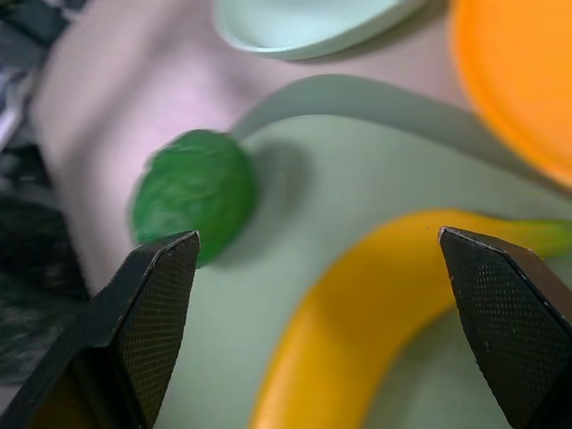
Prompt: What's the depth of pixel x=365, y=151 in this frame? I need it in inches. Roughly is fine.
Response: 7 in

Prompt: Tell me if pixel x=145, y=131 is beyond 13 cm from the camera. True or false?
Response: True

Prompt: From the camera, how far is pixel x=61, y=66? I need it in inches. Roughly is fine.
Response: 18 in

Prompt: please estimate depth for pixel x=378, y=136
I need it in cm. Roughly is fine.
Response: 16 cm

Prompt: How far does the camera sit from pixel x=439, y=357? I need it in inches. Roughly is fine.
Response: 5 in

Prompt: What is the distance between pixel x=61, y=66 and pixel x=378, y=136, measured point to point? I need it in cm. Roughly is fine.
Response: 46 cm

